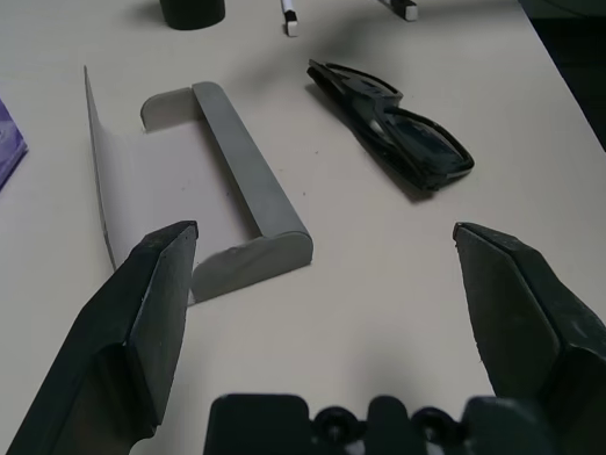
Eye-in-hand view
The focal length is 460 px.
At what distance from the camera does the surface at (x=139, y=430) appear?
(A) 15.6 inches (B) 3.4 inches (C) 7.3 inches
B

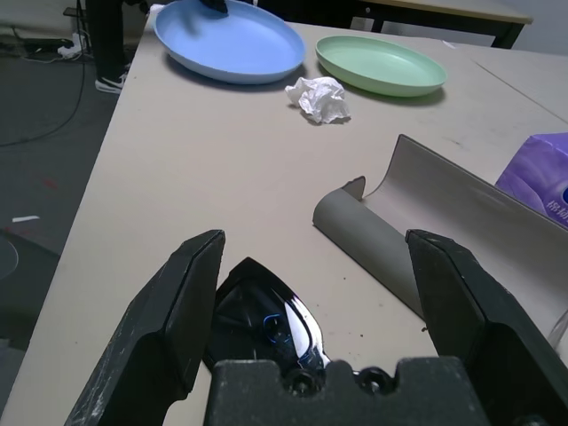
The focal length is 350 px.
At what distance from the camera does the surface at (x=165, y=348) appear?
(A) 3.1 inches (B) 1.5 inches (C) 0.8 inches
A

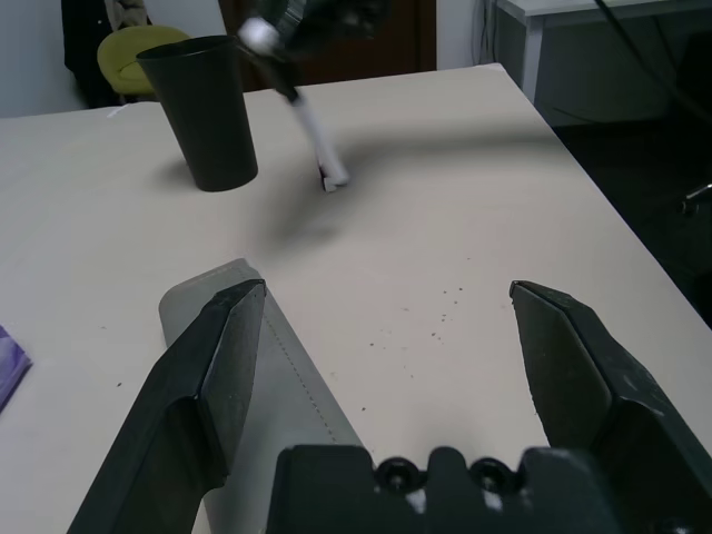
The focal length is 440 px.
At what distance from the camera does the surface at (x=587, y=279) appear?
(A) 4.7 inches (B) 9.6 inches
B

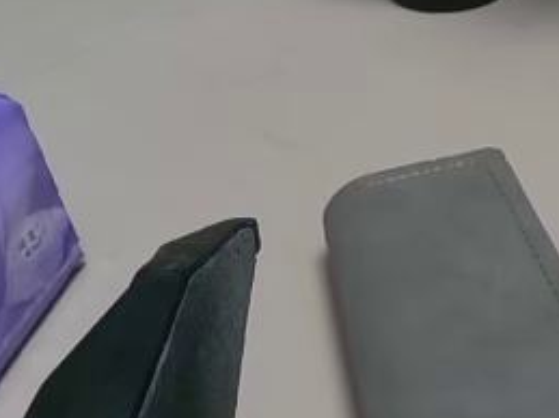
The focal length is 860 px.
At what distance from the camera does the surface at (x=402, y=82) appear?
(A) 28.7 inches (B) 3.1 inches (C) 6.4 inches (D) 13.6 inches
D

